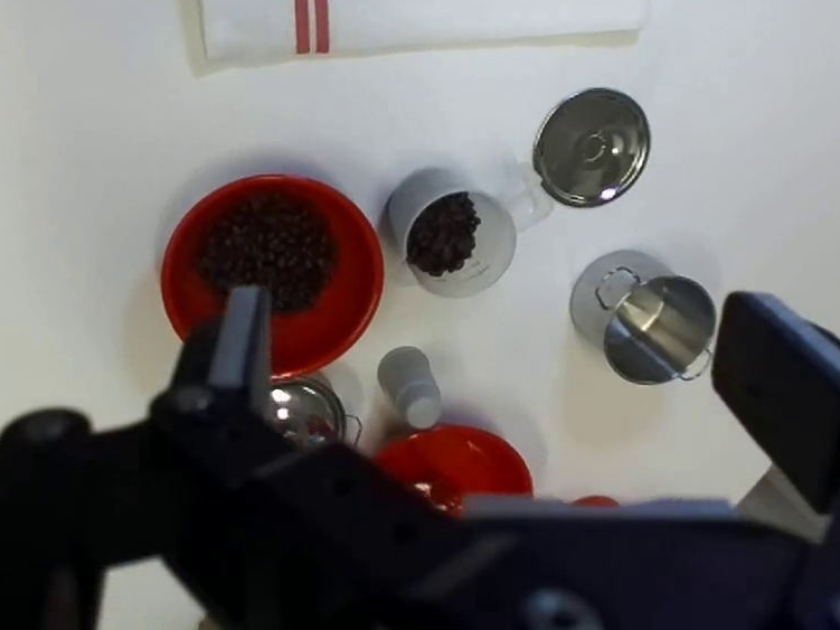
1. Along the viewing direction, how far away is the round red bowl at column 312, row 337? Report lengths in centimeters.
63.2
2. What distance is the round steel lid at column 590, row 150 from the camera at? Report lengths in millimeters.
644
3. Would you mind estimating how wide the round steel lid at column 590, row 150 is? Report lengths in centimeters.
9.1
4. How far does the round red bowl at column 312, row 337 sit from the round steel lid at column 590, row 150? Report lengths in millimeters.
262
